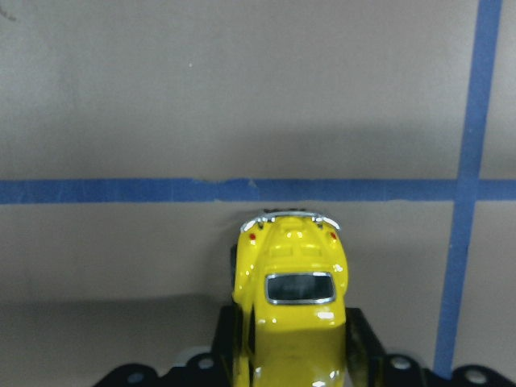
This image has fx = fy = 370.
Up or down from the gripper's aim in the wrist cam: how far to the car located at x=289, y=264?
Up 1.4 inches
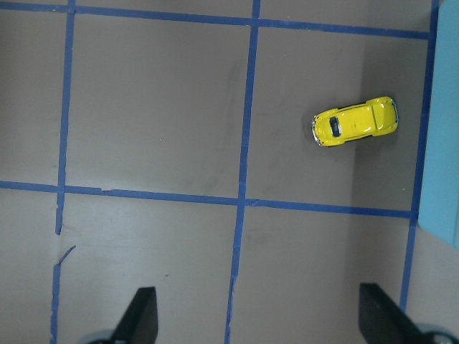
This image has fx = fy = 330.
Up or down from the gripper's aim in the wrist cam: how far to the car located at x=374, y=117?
Up 3.8 inches
